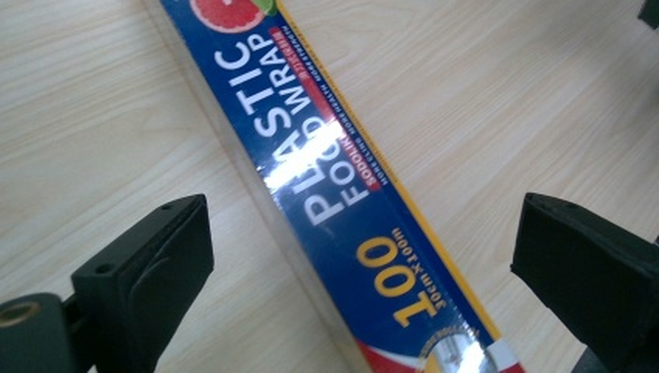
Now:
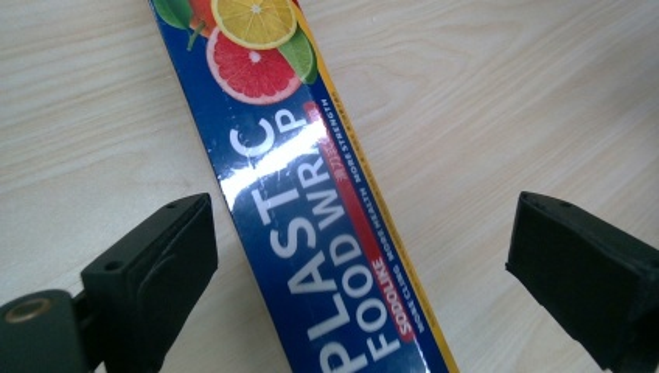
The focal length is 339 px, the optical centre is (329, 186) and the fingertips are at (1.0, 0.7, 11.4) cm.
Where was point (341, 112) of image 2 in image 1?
[299, 35]
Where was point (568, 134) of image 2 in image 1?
[511, 66]
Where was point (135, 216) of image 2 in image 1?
[150, 157]
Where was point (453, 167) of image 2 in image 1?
[413, 98]
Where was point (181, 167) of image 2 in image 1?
[182, 116]
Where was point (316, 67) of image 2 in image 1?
[275, 5]
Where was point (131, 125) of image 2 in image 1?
[137, 88]
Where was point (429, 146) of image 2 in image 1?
[390, 84]
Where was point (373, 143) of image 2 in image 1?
[342, 84]
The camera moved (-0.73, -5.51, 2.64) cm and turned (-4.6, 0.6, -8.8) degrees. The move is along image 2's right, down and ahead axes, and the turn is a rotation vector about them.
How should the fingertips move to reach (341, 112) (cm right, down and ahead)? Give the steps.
Match in image 1: (299, 35)
Lens distortion: small
Corrected for the turn = (299, 35) rotated by (4.6, -0.6, 8.8) degrees = (321, -2)
Parallax in y = -2 - 112 = -114 px
Pixels from centre = -2 - 186 = -188 px
Depth = (focal length * move down - pixels from centre * move ahead) / parallax = (339 * (-5.51) - (-188) * 2.64) / (-114) = (-1867.89 - (-496.32)) / (-114) = -1371.57 / (-114) = 12.0 cm
Right of the camera = (x - centre x) * depth / focal length = (341 - 329) * 12.0 / 339 = 0.4 cm
Down from the camera = (y - centre y) * depth / focal length = (112 - 186) * 12.0 / 339 = -2.6 cm
Offset = (right, down, depth) - fingertips = (0.4, -2.6, 12.0) - (1.0, 0.7, 11.4) = (-0.6, -3.3, 0.6) cm
If I closed now, would that point be between the fingertips? no
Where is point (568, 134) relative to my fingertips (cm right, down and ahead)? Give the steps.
Match in image 1: (511, 66)
Lens distortion: small
Corrected for the turn = (511, 66) rotated by (4.6, -0.6, 8.8) degrees = (530, 65)
Parallax in y = 65 - 134 = -69 px
Pixels from centre = 65 - 186 = -121 px
Depth = (focal length * move down - pixels from centre * move ahead) / parallax = (339 * (-5.51) - (-121) * 2.64) / (-69) = (-1867.89 - (-319.44)) / (-69) = -1548.45 / (-69) = 22.4 cm
Right of the camera = (x - centre x) * depth / focal length = (568 - 329) * 22.4 / 339 = 15.8 cm
Down from the camera = (y - centre y) * depth / focal length = (134 - 186) * 22.4 / 339 = -3.4 cm
Offset = (right, down, depth) - fingertips = (15.8, -3.4, 22.4) - (1.0, 0.7, 11.4) = (14.8, -4.1, 11.0) cm
If I closed now, would that point be between the fingertips? no
